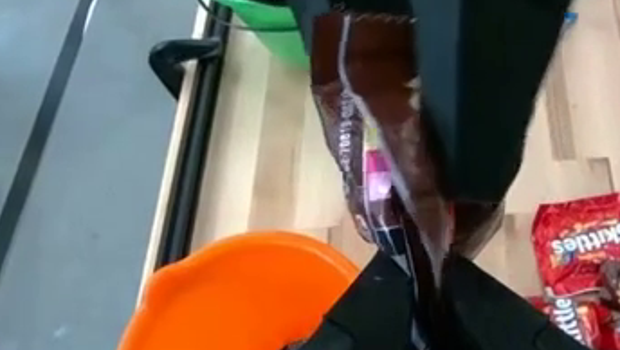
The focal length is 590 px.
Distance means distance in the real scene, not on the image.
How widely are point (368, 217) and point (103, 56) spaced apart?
2049 mm

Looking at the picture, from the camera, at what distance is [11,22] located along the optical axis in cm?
222.9

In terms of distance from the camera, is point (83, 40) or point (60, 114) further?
point (83, 40)

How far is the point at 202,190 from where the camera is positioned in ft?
1.837

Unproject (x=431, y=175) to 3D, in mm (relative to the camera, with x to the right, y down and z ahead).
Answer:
(19, 0, 91)

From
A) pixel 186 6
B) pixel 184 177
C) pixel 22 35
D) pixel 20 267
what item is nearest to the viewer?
pixel 184 177

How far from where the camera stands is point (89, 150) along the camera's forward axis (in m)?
1.811

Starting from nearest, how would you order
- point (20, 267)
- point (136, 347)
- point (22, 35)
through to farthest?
point (136, 347) < point (20, 267) < point (22, 35)

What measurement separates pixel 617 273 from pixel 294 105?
0.323 m

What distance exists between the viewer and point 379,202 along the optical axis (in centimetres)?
9.6

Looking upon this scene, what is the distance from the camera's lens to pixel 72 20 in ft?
6.981

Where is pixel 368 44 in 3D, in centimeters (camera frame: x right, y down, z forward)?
(1.1, -2.3, 10.2)

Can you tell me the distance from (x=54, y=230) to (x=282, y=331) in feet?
4.792

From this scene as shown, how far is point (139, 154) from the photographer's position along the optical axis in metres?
1.736

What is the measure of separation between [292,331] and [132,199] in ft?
4.361

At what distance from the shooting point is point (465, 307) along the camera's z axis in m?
0.078

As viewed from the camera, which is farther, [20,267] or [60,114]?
[60,114]

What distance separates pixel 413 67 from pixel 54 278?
1706 mm

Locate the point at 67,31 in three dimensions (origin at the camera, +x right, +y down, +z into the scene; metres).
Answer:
(-0.835, -0.499, 2.108)

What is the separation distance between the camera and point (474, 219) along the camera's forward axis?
0.095 m

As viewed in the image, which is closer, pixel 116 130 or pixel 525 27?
pixel 525 27

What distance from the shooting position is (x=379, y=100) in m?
0.100

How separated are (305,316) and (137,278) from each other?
47.87 inches
